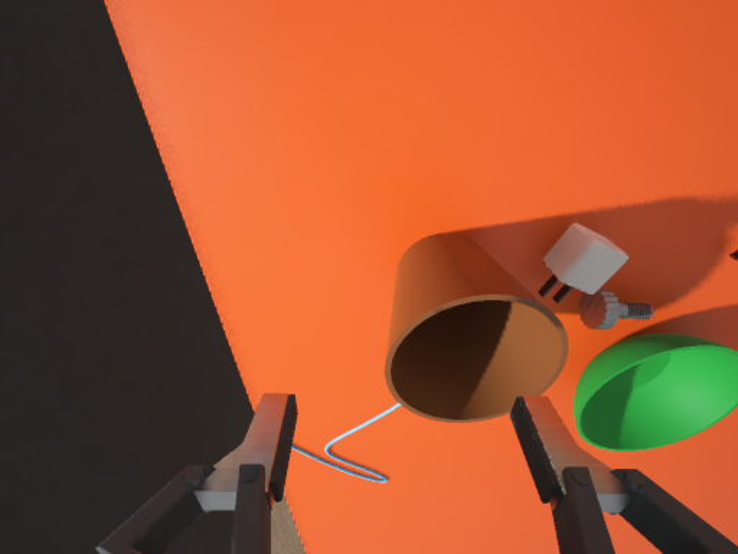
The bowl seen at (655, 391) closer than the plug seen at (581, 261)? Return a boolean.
False
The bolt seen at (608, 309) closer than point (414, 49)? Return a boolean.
False
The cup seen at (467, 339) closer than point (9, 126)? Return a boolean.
True
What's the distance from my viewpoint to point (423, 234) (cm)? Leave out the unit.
23.1
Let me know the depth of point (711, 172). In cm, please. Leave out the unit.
21.4
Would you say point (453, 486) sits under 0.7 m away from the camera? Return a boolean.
True
